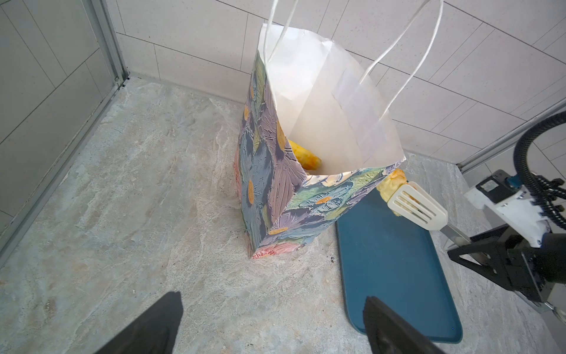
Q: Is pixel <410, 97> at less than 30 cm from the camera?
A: no
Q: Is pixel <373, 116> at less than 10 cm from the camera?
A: no
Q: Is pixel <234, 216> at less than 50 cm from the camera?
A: yes
